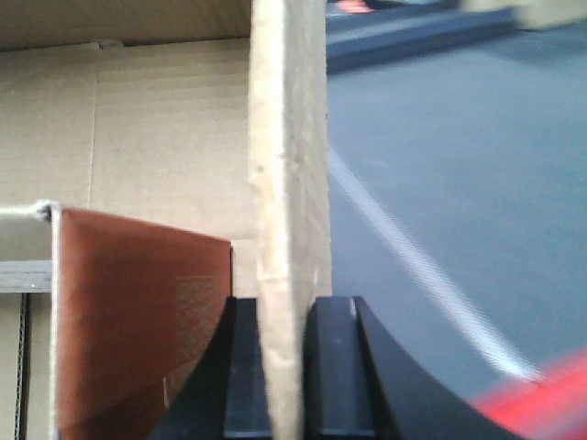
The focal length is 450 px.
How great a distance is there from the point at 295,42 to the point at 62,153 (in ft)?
0.85

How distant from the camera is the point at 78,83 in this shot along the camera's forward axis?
31.7cm

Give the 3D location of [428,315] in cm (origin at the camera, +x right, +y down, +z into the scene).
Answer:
(16.9, 13.8, 56.6)

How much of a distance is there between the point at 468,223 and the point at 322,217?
599 mm

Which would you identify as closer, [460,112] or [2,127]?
[2,127]

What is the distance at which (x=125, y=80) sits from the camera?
31.3 cm

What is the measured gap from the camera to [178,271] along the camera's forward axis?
187mm

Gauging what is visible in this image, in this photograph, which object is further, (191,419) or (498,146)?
(498,146)

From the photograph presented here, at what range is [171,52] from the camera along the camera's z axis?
1.019 ft

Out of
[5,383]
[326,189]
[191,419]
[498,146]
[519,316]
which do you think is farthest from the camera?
[498,146]

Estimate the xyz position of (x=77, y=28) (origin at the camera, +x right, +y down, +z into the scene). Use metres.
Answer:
(-0.140, -0.115, 0.296)

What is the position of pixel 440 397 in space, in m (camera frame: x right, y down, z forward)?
(0.023, 0.030, 0.071)

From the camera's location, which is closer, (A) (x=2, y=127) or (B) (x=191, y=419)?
(B) (x=191, y=419)

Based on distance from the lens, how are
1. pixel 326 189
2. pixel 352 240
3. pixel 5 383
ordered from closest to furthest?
pixel 326 189 → pixel 5 383 → pixel 352 240

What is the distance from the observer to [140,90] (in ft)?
1.02

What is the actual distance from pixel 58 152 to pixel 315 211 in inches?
9.95

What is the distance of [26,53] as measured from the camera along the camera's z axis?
0.32m

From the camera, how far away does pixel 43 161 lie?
0.31m

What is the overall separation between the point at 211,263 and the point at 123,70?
163 millimetres

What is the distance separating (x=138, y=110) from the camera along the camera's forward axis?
1.020 feet

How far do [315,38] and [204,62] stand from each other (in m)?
0.17

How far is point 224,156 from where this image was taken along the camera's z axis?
0.30 metres

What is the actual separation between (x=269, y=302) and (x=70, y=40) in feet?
1.00
